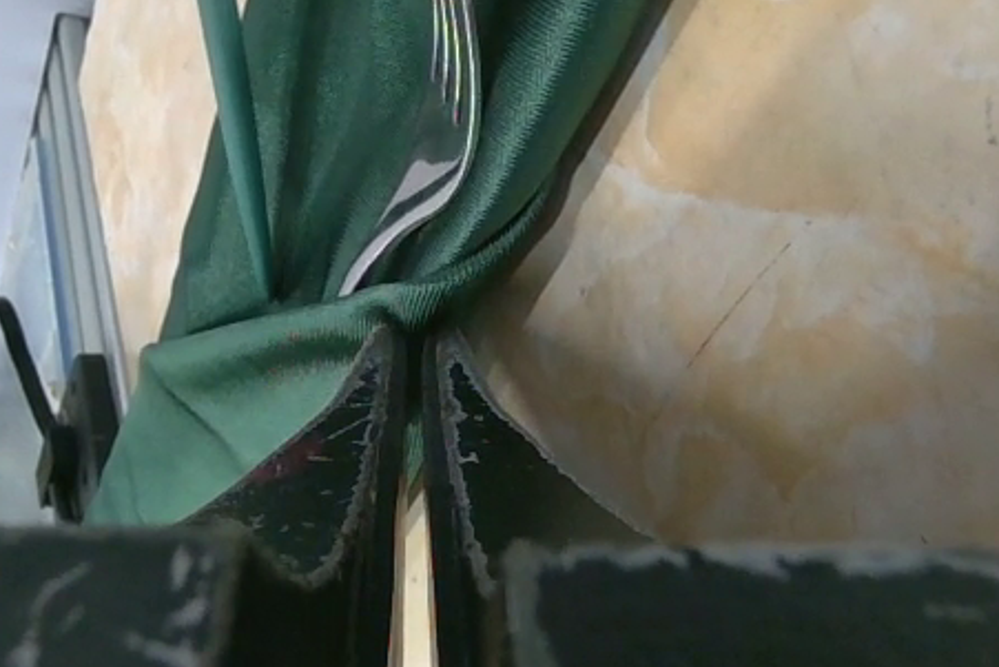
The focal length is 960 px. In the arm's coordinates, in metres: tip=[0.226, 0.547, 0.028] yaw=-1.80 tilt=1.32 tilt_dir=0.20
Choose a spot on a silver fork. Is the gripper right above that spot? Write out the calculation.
Silver fork: at (448, 109)
Where the gripper would land: (477, 349)
Offset right in the image ≈ 0.009 m (measured in the arm's xy plane; from this camera angle, the point appears left of the landing spot)
Offset up in the image ≈ 0.036 m
Image right, in the arm's axes = (cos(yaw), sin(yaw)) = (cos(-1.80), sin(-1.80)) = (-0.227, -0.974)
Image up, in the arm's axes = (-sin(yaw), cos(yaw)) = (0.974, -0.227)
Move = offset right * image right + offset up * image up = 0.009 * (-0.227, -0.974) + 0.036 * (0.974, -0.227) = (0.033, -0.017) m
Goal = tip + move = (0.226, 0.547) + (0.033, -0.017) = (0.259, 0.530) m
Length of the move = sqrt(0.033^2 + (-0.017)^2) = 0.037 m
Lined up (within 0.02 m)? 0.037 >= 0.02, so no
